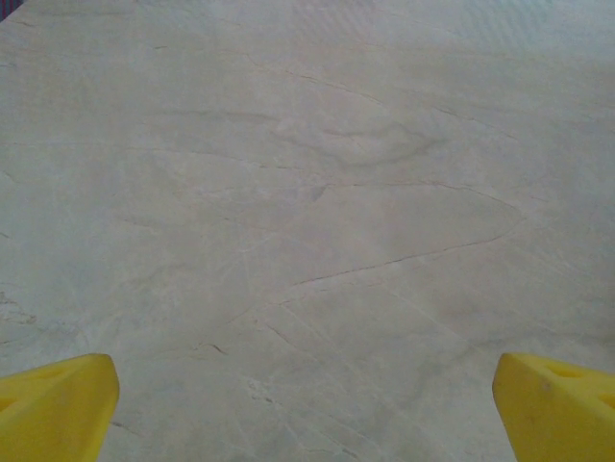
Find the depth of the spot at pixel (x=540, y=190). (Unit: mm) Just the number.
194
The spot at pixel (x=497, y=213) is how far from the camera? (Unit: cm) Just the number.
18.4
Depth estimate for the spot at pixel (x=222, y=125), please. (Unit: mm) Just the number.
222
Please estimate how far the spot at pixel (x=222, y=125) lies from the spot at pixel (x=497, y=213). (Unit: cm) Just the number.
15.7
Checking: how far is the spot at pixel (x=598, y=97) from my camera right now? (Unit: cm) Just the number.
24.1
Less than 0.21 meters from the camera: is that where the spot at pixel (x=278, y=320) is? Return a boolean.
true
